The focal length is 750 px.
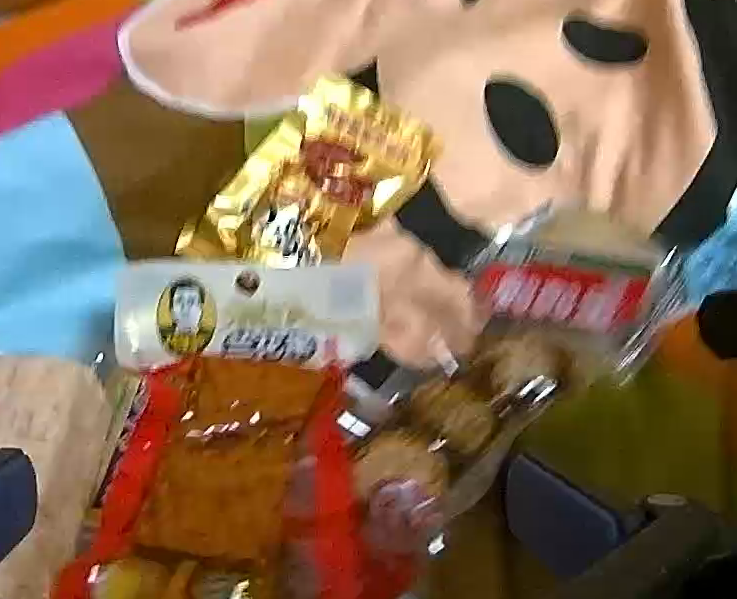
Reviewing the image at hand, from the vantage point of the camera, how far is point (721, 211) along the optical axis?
27.9 centimetres

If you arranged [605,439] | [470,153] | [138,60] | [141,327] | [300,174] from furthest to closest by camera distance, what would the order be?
[470,153], [300,174], [138,60], [605,439], [141,327]

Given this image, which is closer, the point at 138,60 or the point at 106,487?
the point at 106,487

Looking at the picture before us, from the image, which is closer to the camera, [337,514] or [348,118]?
[337,514]

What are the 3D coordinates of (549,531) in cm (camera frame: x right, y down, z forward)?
(3.2, 4.0, 12.1)

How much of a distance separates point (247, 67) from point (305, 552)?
182 millimetres

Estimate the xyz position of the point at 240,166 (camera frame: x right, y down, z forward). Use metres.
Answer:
(-0.049, -0.051, 0.281)

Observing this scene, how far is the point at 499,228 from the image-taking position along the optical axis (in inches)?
11.50

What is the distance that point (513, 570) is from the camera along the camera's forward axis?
201 millimetres

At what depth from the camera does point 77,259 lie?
24.5 cm

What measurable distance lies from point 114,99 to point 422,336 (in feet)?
0.451

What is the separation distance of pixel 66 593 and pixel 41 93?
0.179 m

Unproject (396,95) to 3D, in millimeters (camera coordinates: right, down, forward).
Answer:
(13, -88, 315)

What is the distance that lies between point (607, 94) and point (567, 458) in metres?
0.176

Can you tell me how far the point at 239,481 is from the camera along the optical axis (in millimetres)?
182

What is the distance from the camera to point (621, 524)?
3.90 inches

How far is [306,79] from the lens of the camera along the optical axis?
0.295 m

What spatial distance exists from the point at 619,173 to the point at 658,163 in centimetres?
1.8

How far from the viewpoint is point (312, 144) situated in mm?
294

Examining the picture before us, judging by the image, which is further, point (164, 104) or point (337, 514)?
point (164, 104)

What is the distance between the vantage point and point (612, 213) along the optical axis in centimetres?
29.5

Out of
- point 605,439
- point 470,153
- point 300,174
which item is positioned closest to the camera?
point 605,439

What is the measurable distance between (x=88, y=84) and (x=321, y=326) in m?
0.125
